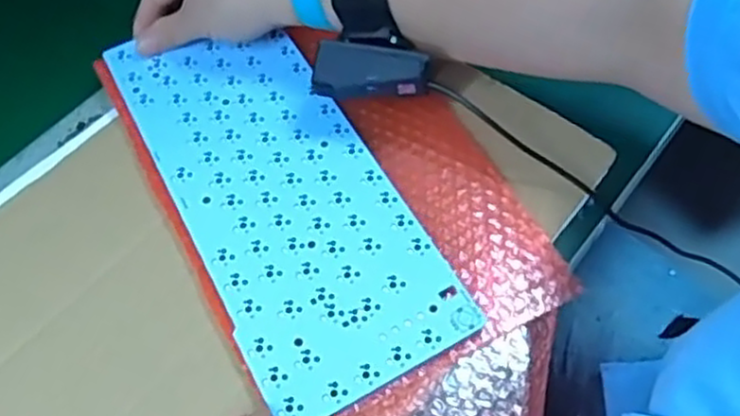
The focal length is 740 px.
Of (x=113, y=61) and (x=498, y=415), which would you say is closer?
(x=498, y=415)

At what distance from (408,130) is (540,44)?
106 mm

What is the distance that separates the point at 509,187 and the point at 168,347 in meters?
0.223

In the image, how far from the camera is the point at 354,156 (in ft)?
1.526

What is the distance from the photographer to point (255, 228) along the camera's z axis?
0.443 meters

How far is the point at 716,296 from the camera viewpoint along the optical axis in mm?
613

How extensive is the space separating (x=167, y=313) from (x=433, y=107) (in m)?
0.212

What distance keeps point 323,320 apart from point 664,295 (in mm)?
344

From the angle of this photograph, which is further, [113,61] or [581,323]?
[581,323]

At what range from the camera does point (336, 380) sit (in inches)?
15.29

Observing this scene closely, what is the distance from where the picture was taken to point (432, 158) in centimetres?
46.3

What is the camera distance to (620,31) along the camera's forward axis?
381 mm

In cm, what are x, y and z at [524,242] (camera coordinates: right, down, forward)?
(9.2, 2.0, 43.3)

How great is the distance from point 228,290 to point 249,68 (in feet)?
0.554

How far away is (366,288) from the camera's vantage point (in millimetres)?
416

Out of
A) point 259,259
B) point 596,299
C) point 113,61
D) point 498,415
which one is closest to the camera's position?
point 498,415

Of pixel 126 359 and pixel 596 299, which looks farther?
pixel 596 299

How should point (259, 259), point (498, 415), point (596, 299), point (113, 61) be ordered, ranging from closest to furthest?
point (498, 415) < point (259, 259) < point (113, 61) < point (596, 299)

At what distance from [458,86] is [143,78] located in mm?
217

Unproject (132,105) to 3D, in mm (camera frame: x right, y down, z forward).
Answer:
(-159, -69, 502)

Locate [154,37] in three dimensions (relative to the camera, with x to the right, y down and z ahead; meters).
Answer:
(-0.149, -0.119, 0.516)

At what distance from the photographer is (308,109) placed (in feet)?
1.597

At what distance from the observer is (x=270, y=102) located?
0.493 metres
